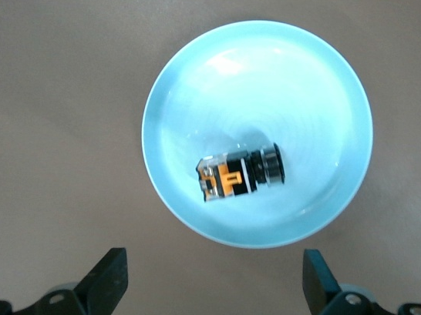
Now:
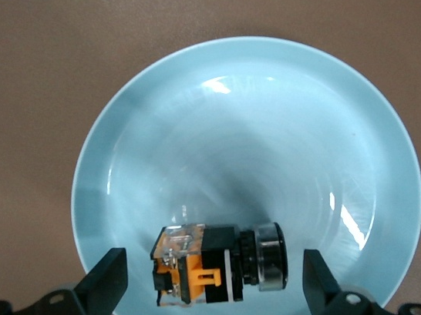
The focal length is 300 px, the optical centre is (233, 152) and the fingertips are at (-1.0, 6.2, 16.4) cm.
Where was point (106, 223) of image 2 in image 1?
[165, 162]
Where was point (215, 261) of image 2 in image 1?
[236, 167]
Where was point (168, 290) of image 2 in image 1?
[210, 190]
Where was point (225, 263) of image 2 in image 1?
[242, 167]
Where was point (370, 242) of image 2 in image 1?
[342, 157]
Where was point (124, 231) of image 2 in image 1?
[176, 166]
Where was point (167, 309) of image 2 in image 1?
[211, 202]
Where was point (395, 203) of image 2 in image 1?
[355, 134]
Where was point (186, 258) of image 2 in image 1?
[218, 167]
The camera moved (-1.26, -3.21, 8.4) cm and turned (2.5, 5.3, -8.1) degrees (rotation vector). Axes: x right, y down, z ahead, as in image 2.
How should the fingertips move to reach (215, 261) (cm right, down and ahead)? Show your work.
Same point in image 1: (236, 167)
Lens distortion: small
With the camera's turn undone = (236, 167) rotated by (-2.5, -5.3, 8.1) degrees = (205, 179)
Shift in y = 179 - 261 = -82 px
Pixels from centre = 179 - 152 = 27 px
Depth = (focal length · move down - pixels from centre · move ahead) / shift = (300 · (-3.21) - 27 · 8.4) / (-82) = (-963 - 226.8) / (-82) = -1189.8 / (-82) = 14.5 cm
Right of the camera = (x - centre x) · depth / focal length = (215 - 233) · 14.5 / 300 = -0.9 cm
Down from the camera = (y - centre y) · depth / focal length = (261 - 152) · 14.5 / 300 = 5.3 cm
Offset = (right, down, depth) - fingertips = (-0.9, 5.3, 14.5) - (-1.0, 6.2, 16.4) = (0.1, -0.9, -1.9) cm
Between the fingers? maybe
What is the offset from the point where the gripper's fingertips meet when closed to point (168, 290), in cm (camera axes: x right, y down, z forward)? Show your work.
Same point in image 1: (210, 190)
Lens distortion: small
With the camera's turn undone = (210, 190) rotated by (-2.5, -5.3, 8.1) degrees = (175, 198)
Shift in y = 198 - 290 = -92 px
Pixels from centre = 198 - 152 = 46 px
Depth = (focal length · move down - pixels from centre · move ahead) / shift = (300 · (-3.21) - 46 · 8.4) / (-92) = (-963 - 386.4) / (-92) = -1349.4 / (-92) = 14.7 cm
Right of the camera = (x - centre x) · depth / focal length = (168 - 233) · 14.7 / 300 = -3.2 cm
Down from the camera = (y - centre y) · depth / focal length = (290 - 152) · 14.7 / 300 = 6.8 cm
Offset = (right, down, depth) - fingertips = (-3.2, 6.8, 14.7) - (-1.0, 6.2, 16.4) = (-2.2, 0.6, -1.7) cm
Between the fingers? maybe
